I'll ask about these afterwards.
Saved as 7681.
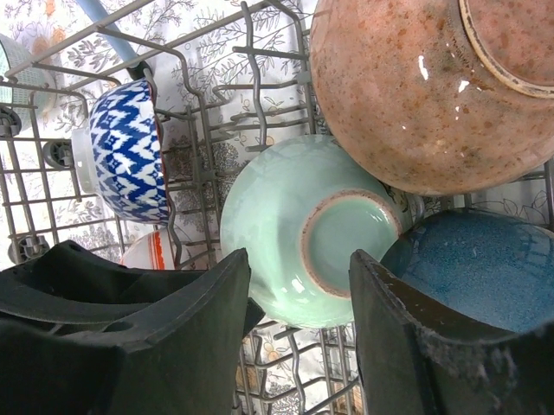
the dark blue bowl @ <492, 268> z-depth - 14 cm
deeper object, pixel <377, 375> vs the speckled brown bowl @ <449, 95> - The speckled brown bowl @ <449, 95>
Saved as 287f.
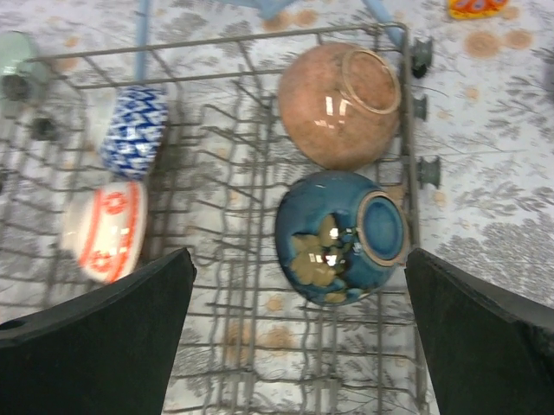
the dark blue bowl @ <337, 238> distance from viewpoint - 28 cm
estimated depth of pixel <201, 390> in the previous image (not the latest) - 8 cm
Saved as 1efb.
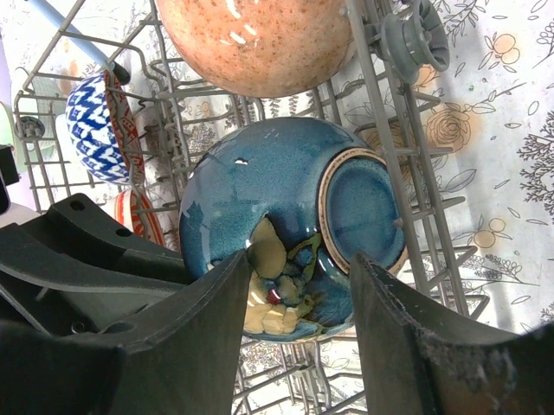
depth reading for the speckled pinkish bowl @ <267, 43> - 19 cm
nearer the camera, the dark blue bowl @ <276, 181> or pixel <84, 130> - The dark blue bowl @ <276, 181>
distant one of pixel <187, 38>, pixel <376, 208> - Pixel <187, 38>
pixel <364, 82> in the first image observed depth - 14 cm
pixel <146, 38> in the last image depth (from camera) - 42 cm
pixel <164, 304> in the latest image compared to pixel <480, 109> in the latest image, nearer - Pixel <164, 304> in the latest image
